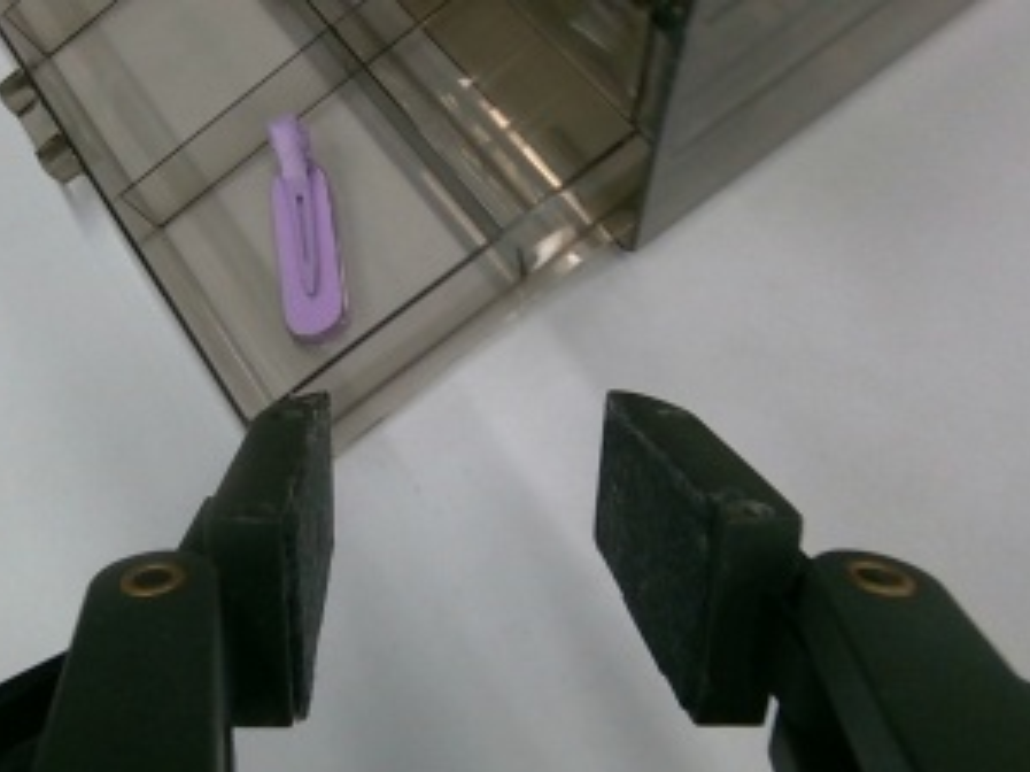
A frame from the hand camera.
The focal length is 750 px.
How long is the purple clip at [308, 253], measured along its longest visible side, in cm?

Taking its longest dimension, the purple clip at [308, 253] measures about 5.5 centimetres.

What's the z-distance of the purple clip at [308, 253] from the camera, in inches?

The estimated depth of the purple clip at [308, 253] from the camera is 7.0 inches.

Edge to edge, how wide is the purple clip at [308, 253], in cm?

For the purple clip at [308, 253], the width is 1.3 centimetres.

